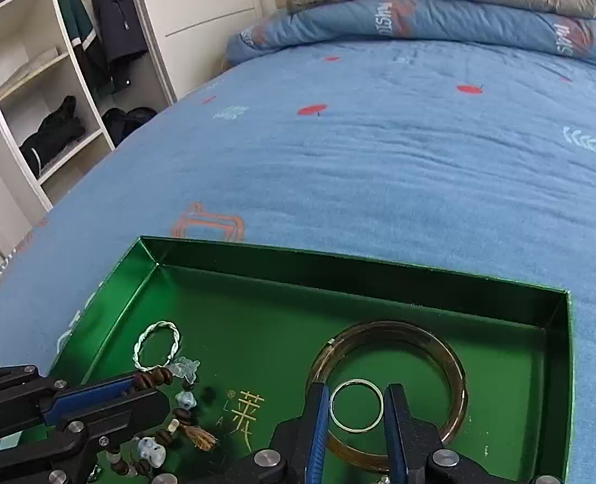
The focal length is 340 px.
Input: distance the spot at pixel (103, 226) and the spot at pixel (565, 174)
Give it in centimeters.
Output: A string stretched from the spot at pixel (103, 226) to the spot at pixel (565, 174) would measure 54.4 centimetres.
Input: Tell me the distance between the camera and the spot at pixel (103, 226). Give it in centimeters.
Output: Looking through the camera, the spot at pixel (103, 226) is about 40.4 centimetres away.
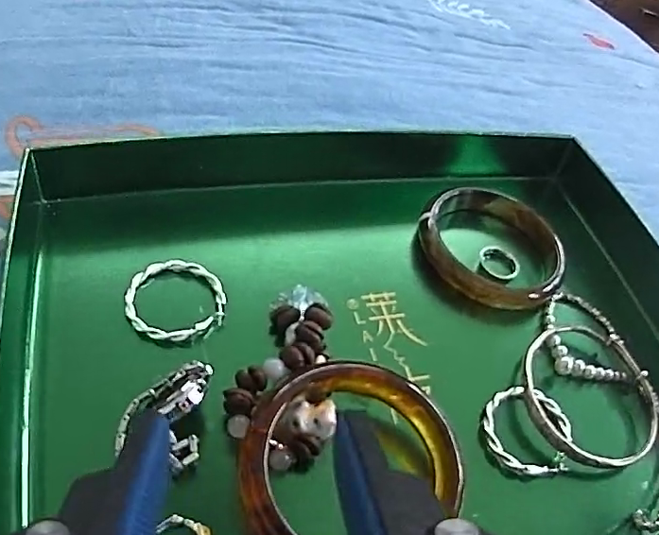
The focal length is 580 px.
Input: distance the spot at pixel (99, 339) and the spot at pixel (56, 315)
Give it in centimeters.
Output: A string stretched from the spot at pixel (99, 339) to the spot at pixel (56, 315) would measure 2.3 centimetres.
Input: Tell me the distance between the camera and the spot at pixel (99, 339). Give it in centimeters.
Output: Looking through the camera, the spot at pixel (99, 339) is about 21.1 centimetres away.
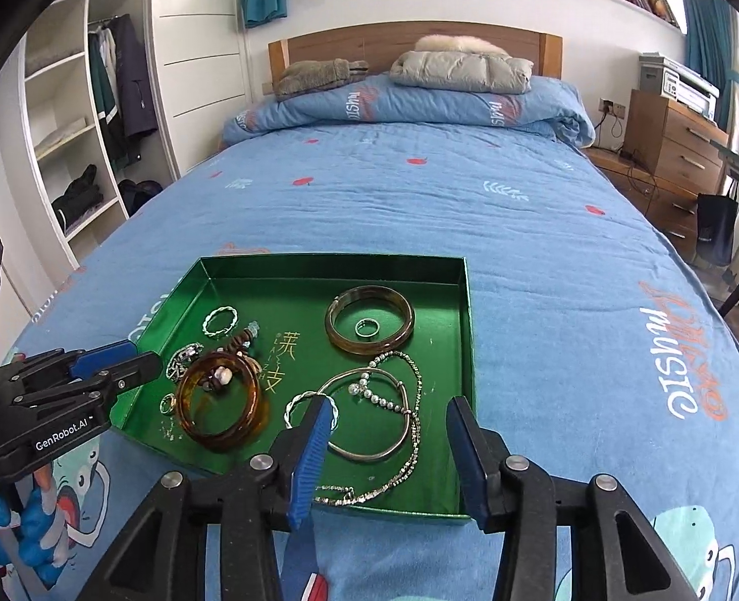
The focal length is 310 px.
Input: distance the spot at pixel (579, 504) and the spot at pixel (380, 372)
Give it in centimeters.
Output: A string stretched from the spot at pixel (579, 504) to the spot at pixel (380, 372) would measure 17.7 centimetres.
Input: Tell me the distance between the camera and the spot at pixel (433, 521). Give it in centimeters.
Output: Looking through the camera, the spot at pixel (433, 521) is about 13.7 centimetres away.
